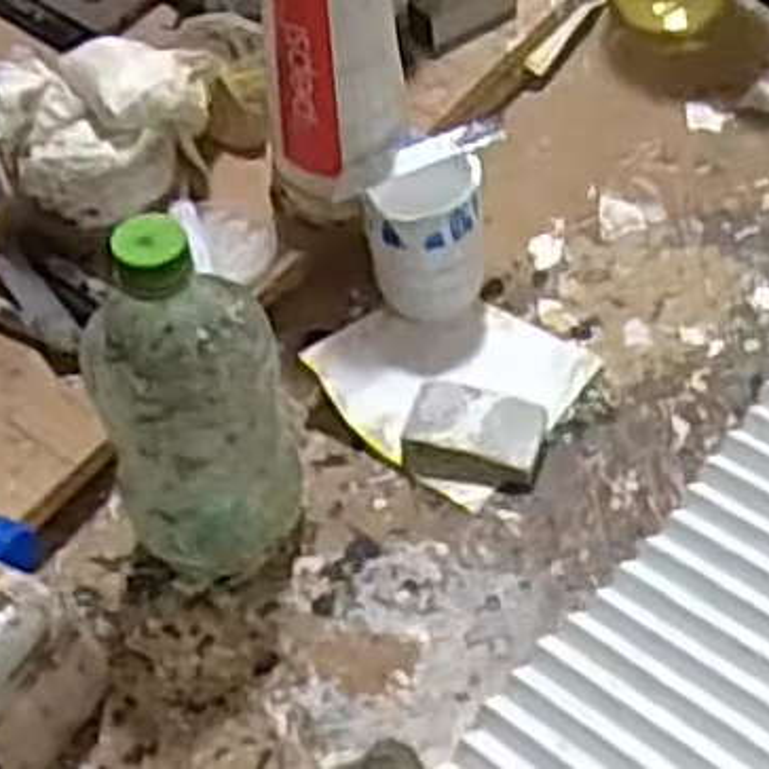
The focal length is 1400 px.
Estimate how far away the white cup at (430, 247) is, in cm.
73.6
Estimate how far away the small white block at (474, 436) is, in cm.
69.4
